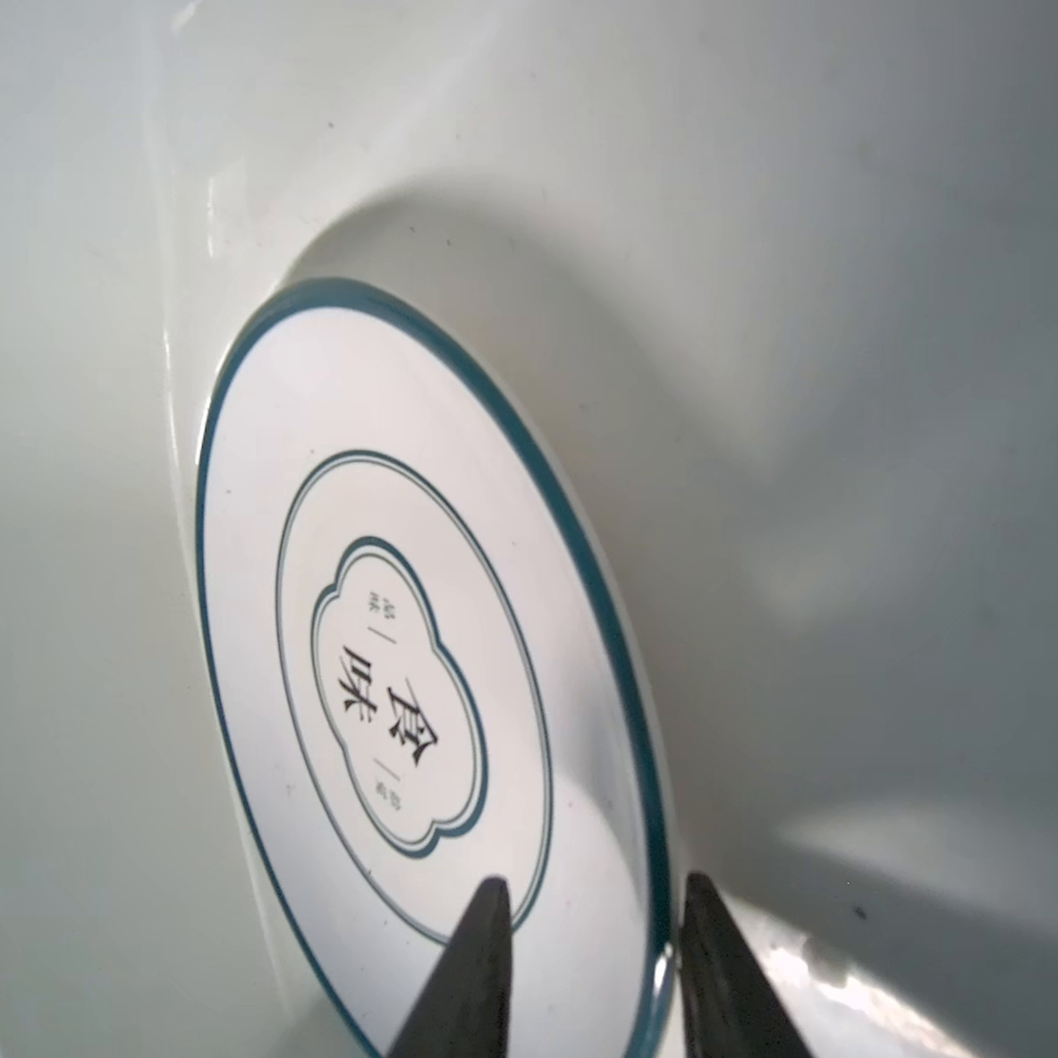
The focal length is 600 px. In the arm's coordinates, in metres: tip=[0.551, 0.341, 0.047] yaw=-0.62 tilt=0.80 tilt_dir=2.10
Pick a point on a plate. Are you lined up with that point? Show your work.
Plate: pixel (430, 695)
Spot straight below the gripper: (607, 877)
Offset right in the image ≈ -0.051 m
Offset up in the image ≈ 0.015 m
Image right, in the arm's axes = (cos(yaw), sin(yaw)) = (cos(-0.62), sin(-0.62)) = (0.814, -0.581)
Image up, in the arm's axes = (-sin(yaw), cos(yaw)) = (0.581, 0.814)
Move = offset right · image right + offset up · image up = -0.051 · (0.814, -0.581) + 0.015 · (0.581, 0.814) = (-0.033, 0.042) m
New position = tip + move = (0.551, 0.341) + (-0.033, 0.042) = (0.518, 0.383) m
Distance to move = √((-0.033)² + 0.042²) = 0.053 m
Lined up (within 0.02 m)? 0.053 ≥ 0.02, so no
